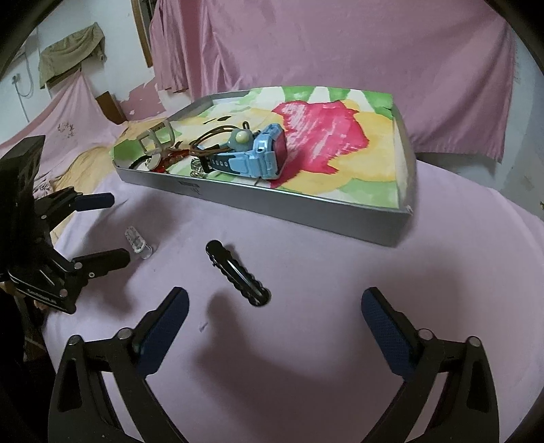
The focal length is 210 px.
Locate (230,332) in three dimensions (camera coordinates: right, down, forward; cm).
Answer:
(-2.4, 6.5, 10.9)

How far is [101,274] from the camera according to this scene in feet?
0.389

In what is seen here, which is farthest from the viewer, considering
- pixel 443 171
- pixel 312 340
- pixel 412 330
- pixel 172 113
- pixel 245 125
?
pixel 172 113

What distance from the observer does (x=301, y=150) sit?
213mm

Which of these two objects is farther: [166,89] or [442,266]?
[166,89]

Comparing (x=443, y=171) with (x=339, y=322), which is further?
(x=443, y=171)

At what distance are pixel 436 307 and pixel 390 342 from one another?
63 millimetres

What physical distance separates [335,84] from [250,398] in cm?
95.2

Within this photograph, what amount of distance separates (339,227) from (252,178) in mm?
92

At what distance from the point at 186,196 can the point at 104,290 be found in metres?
0.123

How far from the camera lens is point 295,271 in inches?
5.10

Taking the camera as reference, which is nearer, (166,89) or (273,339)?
(273,339)

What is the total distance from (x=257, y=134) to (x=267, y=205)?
0.076m

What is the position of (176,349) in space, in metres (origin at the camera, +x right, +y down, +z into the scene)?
(-0.060, 0.079, 0.103)

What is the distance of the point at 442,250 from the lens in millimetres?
118

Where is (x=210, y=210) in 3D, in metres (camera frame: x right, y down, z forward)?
(-0.052, -0.009, 0.175)

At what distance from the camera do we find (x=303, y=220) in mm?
144

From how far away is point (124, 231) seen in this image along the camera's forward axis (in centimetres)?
17.8

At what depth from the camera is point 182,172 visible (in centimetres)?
21.6

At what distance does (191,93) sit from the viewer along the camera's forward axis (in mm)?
902

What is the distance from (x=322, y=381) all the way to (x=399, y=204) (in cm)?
12.4

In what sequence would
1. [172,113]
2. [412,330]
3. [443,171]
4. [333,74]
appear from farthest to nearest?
[172,113] → [333,74] → [443,171] → [412,330]

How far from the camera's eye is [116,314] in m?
0.120
